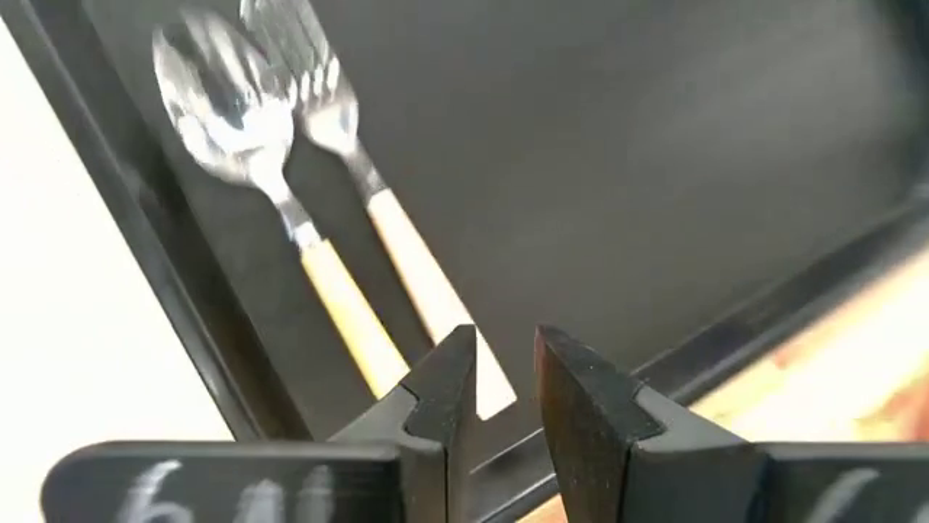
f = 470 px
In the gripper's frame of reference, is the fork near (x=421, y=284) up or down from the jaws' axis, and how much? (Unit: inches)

0.9 down

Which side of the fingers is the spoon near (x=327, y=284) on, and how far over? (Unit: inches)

2.7 to the left

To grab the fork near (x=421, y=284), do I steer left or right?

left

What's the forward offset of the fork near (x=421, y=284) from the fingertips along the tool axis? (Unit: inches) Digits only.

3.8

